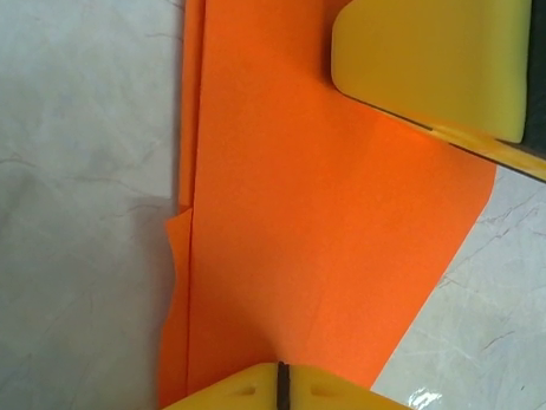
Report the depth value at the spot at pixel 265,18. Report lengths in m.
Maybe 0.084 m.

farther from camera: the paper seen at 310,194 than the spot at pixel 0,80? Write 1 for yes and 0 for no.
1

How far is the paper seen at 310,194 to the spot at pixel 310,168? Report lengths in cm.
Looks like 0.5 cm.

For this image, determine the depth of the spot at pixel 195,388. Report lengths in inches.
Roughly 3.3 in from the viewpoint.

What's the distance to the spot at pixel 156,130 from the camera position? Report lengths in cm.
Looks like 7.5 cm.

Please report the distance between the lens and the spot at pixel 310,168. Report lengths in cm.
Roughly 9.3 cm.

